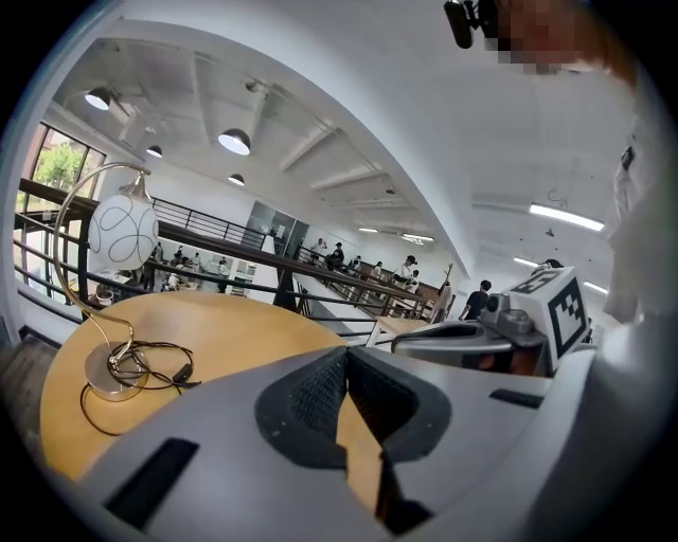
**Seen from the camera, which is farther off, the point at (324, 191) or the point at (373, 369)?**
point at (324, 191)

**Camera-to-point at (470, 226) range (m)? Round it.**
3.2

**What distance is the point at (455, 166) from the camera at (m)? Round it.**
2.1

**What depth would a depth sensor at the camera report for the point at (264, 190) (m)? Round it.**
5.0

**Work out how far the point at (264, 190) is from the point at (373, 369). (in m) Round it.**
6.4

